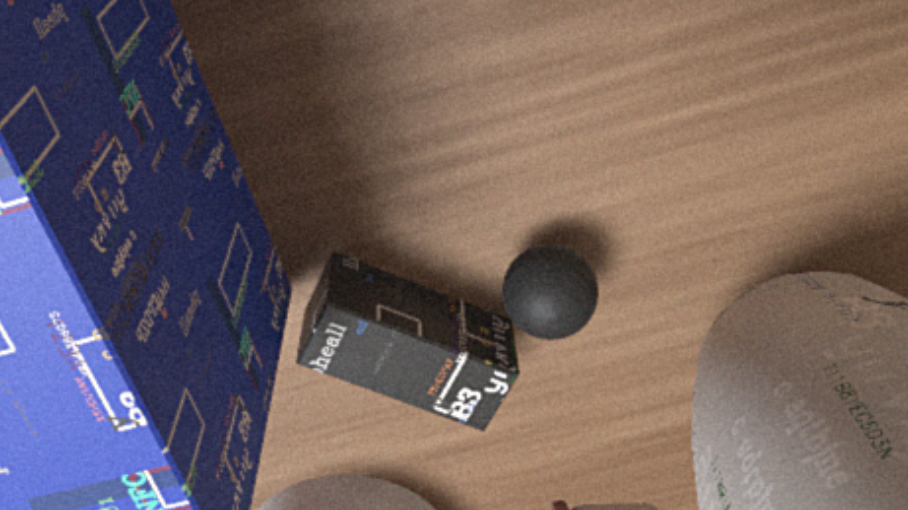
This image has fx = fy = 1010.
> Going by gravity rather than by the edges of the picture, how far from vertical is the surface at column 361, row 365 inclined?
90°
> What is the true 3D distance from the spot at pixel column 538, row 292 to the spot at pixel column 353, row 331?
4.8cm
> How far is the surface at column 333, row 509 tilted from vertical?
1°
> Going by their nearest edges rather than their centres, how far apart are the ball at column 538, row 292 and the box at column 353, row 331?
0.7cm
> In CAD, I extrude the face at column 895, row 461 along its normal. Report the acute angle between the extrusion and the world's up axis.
89°
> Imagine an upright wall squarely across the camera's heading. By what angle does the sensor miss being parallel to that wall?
59°
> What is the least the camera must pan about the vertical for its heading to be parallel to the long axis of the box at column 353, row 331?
61°
